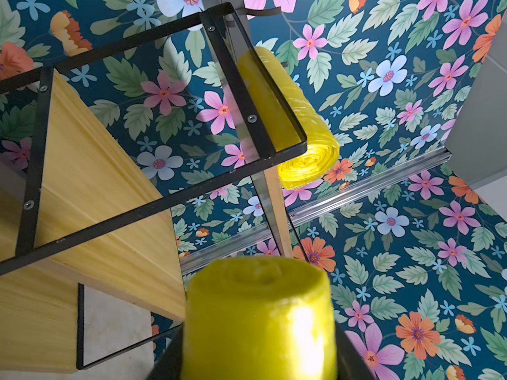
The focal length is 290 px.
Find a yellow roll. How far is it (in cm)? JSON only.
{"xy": [259, 341], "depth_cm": 6.3}
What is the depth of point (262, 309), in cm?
6.4
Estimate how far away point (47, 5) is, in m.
0.356
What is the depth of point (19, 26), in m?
0.359
